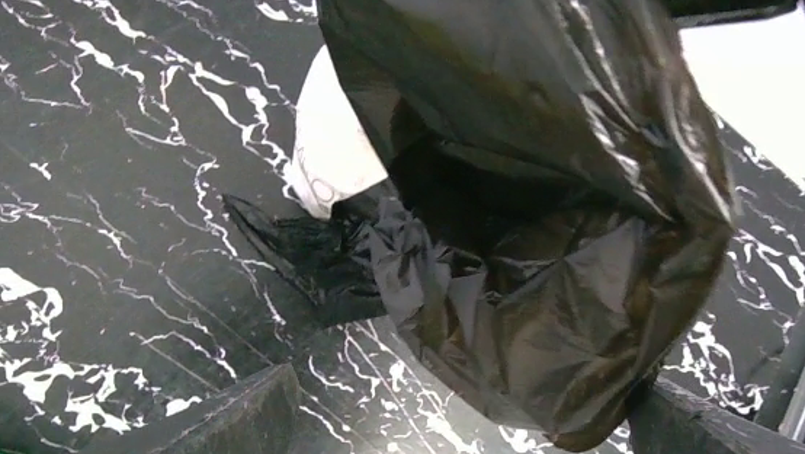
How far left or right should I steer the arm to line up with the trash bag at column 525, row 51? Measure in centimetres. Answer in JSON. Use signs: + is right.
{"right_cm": 1.2}
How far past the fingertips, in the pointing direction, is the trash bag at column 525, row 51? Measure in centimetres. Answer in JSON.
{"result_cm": 1.6}
